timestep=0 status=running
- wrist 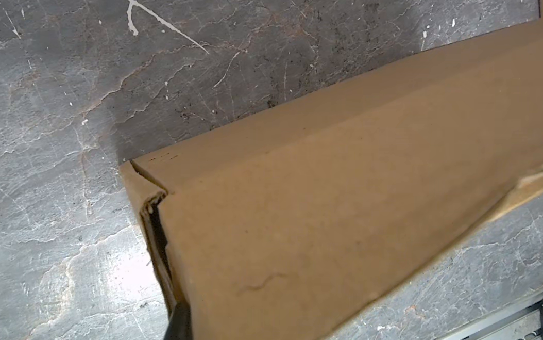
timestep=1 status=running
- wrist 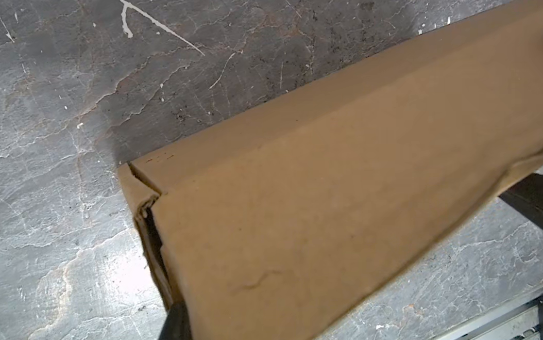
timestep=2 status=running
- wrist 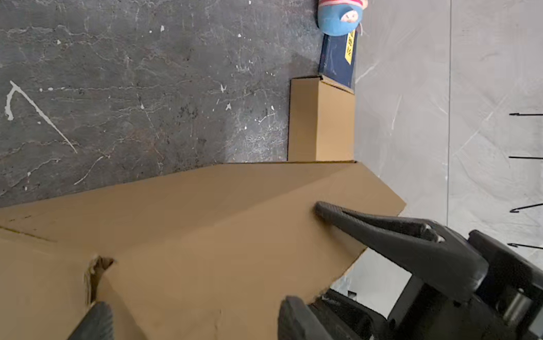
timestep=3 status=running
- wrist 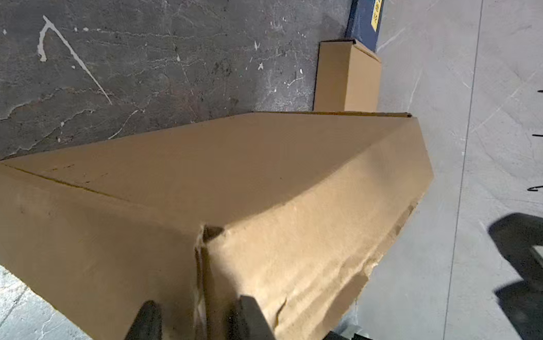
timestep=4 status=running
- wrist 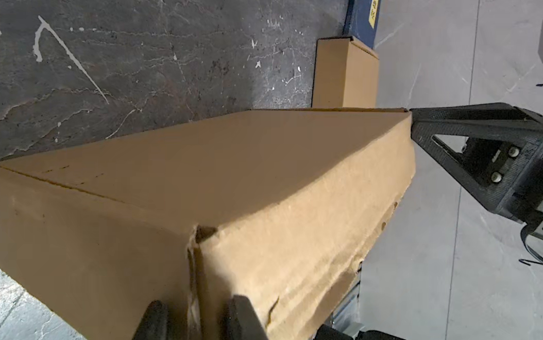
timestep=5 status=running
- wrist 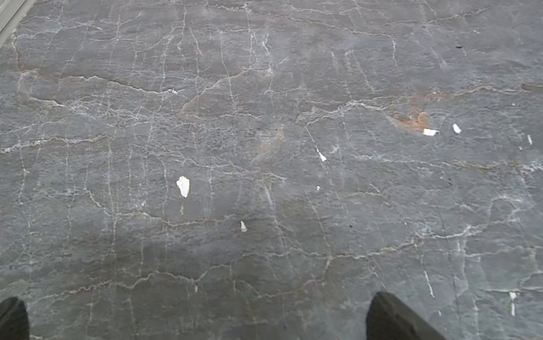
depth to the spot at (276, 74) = 21 centimeters.
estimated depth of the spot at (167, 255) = 15 centimeters.
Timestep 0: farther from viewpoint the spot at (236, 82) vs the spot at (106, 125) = The spot at (236, 82).
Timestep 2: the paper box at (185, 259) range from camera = 13 centimeters.
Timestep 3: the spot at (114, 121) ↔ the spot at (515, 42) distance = 82 centimeters.
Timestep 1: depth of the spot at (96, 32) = 21 centimeters.
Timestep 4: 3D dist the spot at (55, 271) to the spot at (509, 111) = 35 centimeters.
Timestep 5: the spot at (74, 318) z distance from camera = 14 centimeters.
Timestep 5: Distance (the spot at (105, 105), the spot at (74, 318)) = 10 centimeters.
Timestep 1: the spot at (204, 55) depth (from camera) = 25 centimeters.
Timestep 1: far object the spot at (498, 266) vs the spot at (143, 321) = The spot at (498, 266).
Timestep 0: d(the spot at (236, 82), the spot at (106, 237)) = 14 centimeters.
